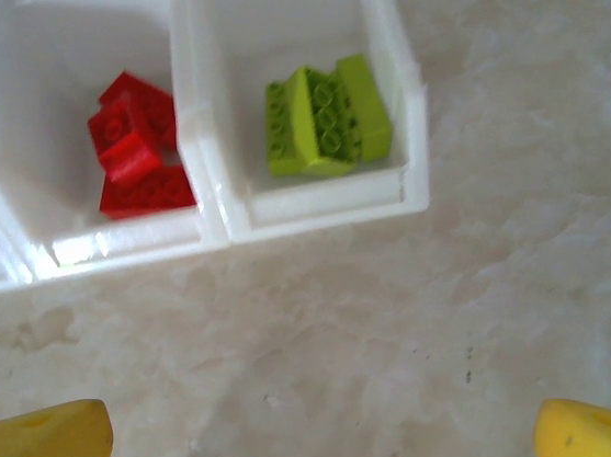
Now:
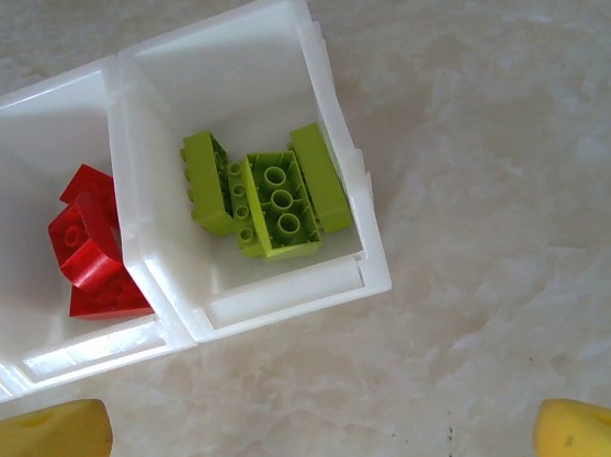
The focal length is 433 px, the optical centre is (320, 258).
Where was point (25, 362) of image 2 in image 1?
[53, 243]
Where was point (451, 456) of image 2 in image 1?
[469, 373]
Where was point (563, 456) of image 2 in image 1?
on the gripper
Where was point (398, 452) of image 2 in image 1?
[419, 366]
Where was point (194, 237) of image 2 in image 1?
[236, 145]
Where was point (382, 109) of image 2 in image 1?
[422, 57]
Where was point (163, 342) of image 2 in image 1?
[198, 237]
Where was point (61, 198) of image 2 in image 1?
[100, 100]
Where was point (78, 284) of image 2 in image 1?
[113, 178]
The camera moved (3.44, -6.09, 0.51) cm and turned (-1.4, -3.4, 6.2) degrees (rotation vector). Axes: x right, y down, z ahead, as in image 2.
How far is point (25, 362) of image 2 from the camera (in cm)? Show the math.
Same point in image 1: (53, 243)
Lens distortion: small
With the camera's turn undone = (53, 243) rotated by (1.4, 3.4, -6.2) degrees = (87, 260)
Shift in y = 260 − 362 = -102 px
Pixels from centre = 260 − 258 = 2 px
Depth = (focal length × move down − pixels from centre × move ahead) ÷ shift = (433 × (-6.09) − 2 × 0.51) ÷ (-102) = (-2636.97 − 1.02) ÷ (-102) = -2637.99 ÷ (-102) = 25.9 cm
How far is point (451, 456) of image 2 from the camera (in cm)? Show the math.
Same point in image 1: (469, 373)
Lens distortion: small
With the camera's turn undone = (469, 373) rotated by (1.4, 3.4, -6.2) degrees = (509, 346)
Shift in y = 346 − 456 = -110 px
Pixels from centre = 346 − 258 = 88 px
Depth = (focal length × move down − pixels from centre × move ahead) ÷ shift = (433 × (-6.09) − 88 × 0.51) ÷ (-110) = (-2636.97 − 44.88) ÷ (-110) = -2681.85 ÷ (-110) = 24.4 cm
